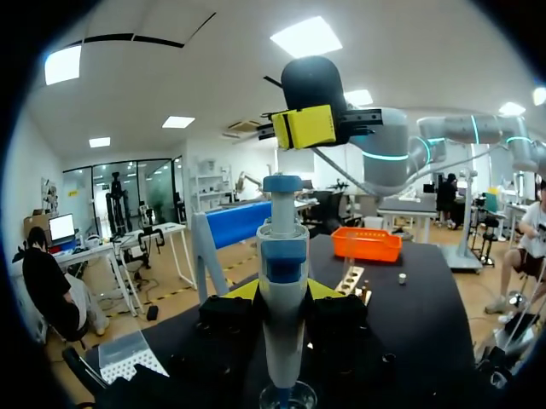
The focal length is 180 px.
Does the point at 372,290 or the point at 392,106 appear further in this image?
the point at 392,106

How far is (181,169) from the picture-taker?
16.122 feet

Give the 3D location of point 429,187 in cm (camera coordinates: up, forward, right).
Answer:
(67.6, 360.8, 393.0)

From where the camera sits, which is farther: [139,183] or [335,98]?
[139,183]

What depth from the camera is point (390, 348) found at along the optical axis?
230mm

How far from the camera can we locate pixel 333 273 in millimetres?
582

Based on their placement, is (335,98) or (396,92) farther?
(396,92)

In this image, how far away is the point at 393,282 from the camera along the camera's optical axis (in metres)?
0.464

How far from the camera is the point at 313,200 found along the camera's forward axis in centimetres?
273.0

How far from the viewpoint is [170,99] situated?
6.742ft

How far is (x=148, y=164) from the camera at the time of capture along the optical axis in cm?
444.3

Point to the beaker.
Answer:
(287, 397)

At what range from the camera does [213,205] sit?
4.745 meters

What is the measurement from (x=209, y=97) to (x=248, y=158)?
351.5cm

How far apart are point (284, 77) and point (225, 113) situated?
372.0 centimetres

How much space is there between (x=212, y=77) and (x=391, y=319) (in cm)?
283.8

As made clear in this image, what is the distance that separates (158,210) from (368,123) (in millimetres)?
6183

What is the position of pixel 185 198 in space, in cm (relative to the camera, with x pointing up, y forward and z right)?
(43.0, 462.4, -272.4)

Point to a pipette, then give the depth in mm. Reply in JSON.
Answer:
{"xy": [284, 311], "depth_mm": 91}
